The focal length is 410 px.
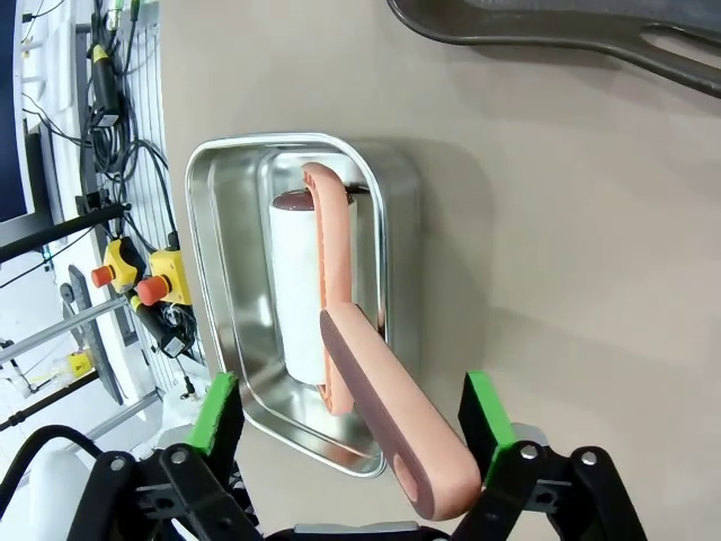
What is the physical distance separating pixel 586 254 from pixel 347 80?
5.77 inches

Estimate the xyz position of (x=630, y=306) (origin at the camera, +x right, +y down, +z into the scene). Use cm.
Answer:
(12.1, 1.3, 15.5)

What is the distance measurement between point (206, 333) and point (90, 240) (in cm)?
60.8

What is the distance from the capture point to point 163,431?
0.622 meters

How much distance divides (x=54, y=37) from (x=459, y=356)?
1.032 metres

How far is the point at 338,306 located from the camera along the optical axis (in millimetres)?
176

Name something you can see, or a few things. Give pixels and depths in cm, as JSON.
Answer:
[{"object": "pink roller handle", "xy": [383, 434], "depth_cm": 12.2}, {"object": "white roller", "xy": [294, 282], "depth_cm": 20.2}]

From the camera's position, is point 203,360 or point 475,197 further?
point 203,360

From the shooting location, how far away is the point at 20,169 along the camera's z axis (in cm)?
62.5

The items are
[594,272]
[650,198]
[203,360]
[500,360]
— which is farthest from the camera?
[203,360]

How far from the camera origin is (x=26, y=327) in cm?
129.0

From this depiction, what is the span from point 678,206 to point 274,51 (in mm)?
229

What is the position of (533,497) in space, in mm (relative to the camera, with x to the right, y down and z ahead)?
(45, 57, 89)

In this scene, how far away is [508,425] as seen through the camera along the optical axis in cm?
10.6

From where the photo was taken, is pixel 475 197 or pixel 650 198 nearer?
pixel 650 198

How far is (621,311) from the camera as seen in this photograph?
15.9 cm

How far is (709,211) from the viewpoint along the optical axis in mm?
122

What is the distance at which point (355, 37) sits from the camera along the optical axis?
185 mm
